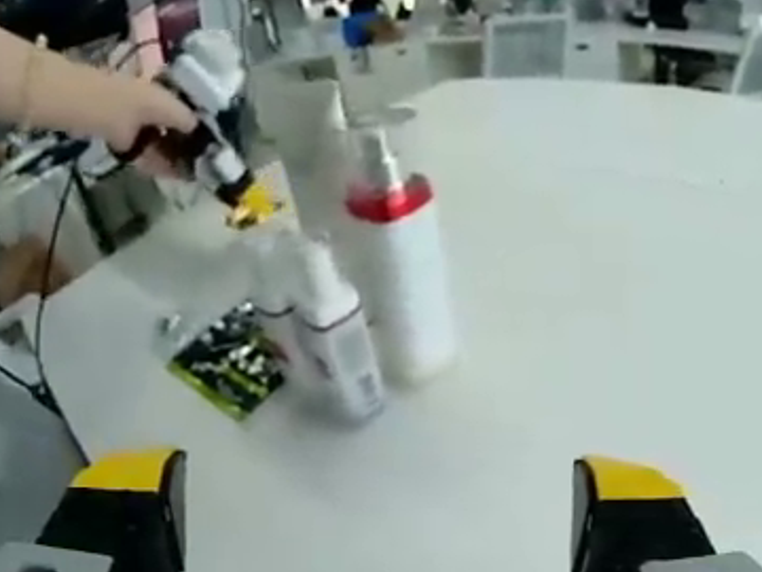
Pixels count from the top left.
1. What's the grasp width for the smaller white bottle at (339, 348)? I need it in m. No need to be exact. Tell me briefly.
The smaller white bottle at (339, 348) is approximately 0.03 m in width.
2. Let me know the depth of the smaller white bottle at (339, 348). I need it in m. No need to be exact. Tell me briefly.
The smaller white bottle at (339, 348) lies at roughly 0.22 m from the camera.
